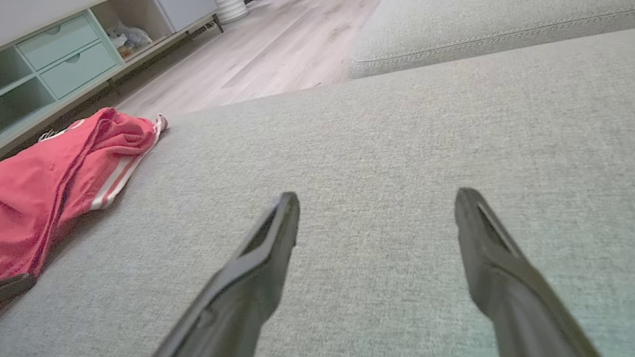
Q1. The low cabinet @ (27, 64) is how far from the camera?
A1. Estimated at 1.918 m.

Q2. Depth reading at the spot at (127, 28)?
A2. Around 2.600 m.

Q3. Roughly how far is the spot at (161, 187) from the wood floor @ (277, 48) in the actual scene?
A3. Close to 1.949 m.

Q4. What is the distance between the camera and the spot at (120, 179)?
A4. It's roughly 0.342 m from the lens.

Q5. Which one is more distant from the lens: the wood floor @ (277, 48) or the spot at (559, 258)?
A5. the wood floor @ (277, 48)

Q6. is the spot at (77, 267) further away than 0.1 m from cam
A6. Yes

